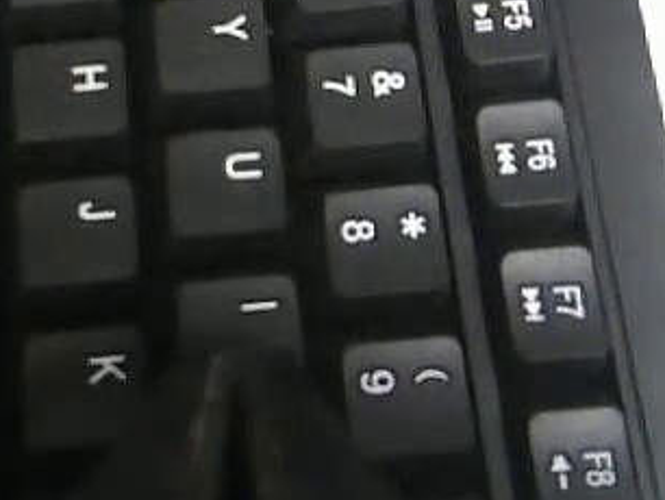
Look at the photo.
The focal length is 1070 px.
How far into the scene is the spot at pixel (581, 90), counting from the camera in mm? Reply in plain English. Estimated at 140 millimeters.
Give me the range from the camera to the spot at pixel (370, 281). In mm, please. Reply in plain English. The spot at pixel (370, 281) sits about 131 millimeters away.
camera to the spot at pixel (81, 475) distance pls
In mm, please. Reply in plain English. Depth: 123 millimeters.
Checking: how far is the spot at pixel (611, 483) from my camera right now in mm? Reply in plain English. About 128 millimeters.
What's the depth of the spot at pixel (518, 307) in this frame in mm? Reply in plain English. Estimated at 131 millimeters.
